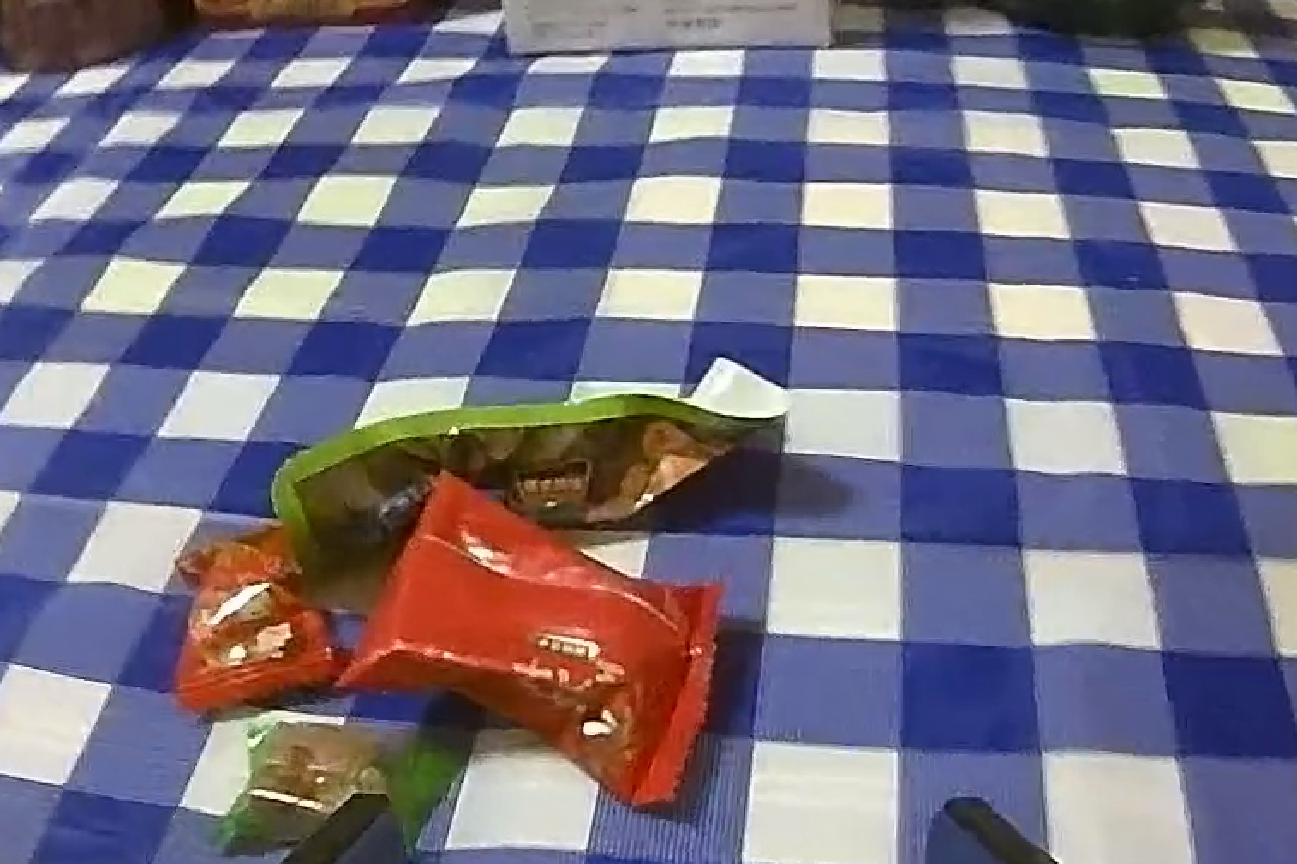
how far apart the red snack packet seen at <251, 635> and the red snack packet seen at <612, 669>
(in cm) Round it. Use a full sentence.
The estimated distance from the red snack packet seen at <612, 669> to the red snack packet seen at <251, 635> is 8 centimeters.
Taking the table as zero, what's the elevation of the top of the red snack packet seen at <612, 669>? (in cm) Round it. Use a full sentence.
Measured up from the table, the highest point of the red snack packet seen at <612, 669> is at 3 centimeters.
